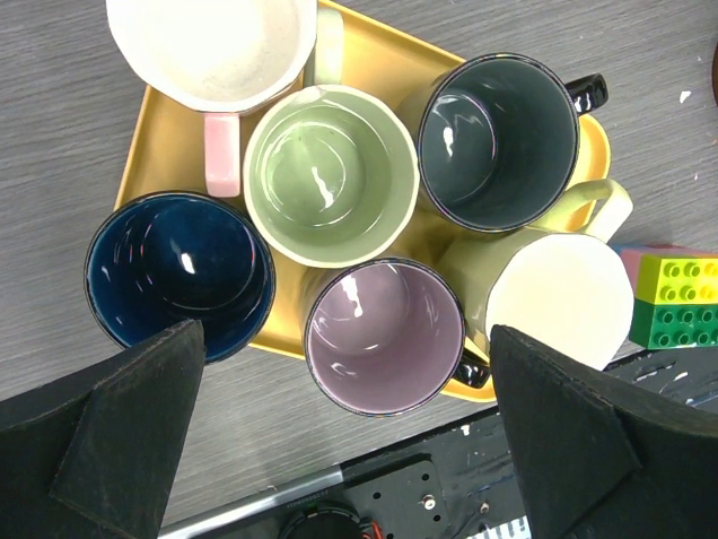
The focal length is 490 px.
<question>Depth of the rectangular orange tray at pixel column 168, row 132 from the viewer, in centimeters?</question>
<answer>Roughly 30.0 centimeters.</answer>
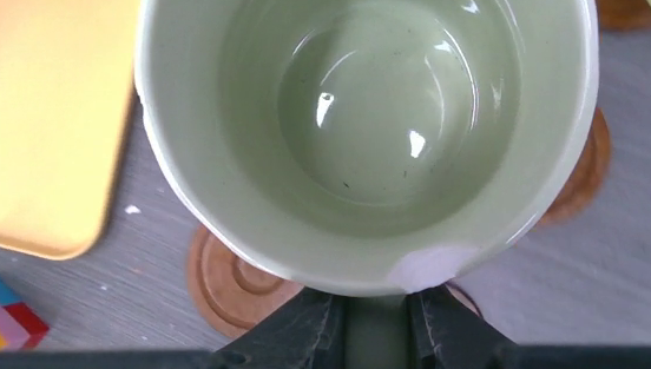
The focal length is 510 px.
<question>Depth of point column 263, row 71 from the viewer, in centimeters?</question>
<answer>Roughly 13.6 centimeters.</answer>
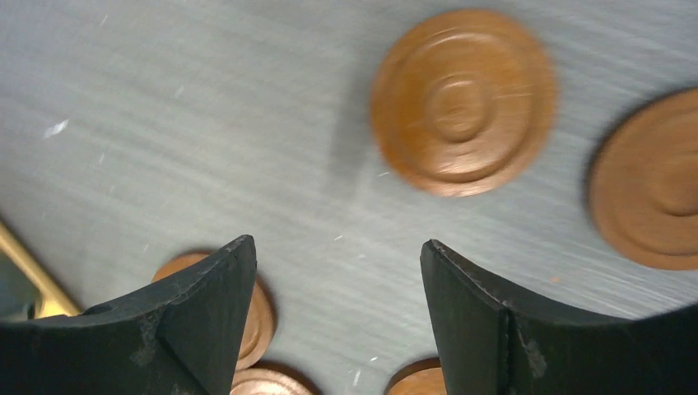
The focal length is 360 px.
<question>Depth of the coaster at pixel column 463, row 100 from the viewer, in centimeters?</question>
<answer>Roughly 21.3 centimeters.</answer>
